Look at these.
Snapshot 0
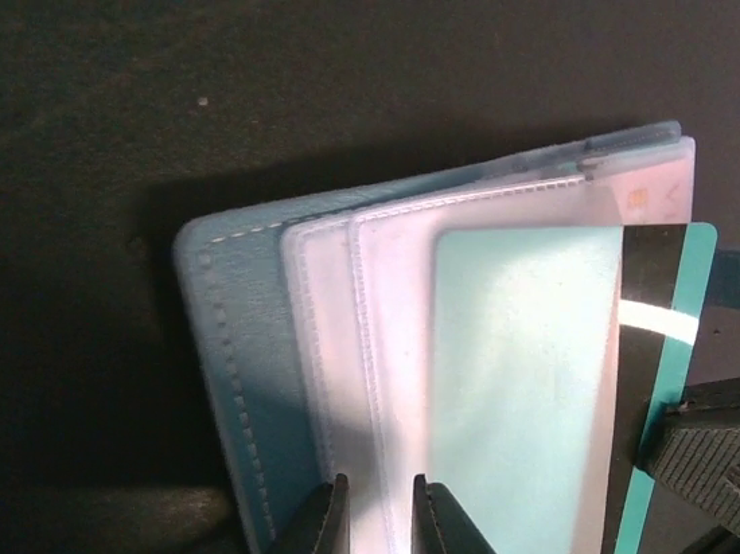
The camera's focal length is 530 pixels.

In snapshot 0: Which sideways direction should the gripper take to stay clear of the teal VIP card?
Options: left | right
left
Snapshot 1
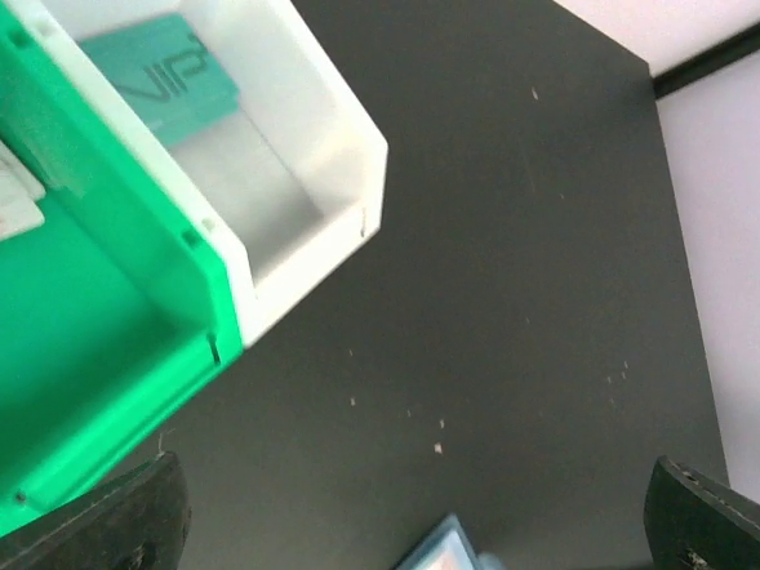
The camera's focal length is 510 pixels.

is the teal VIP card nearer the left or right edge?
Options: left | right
left
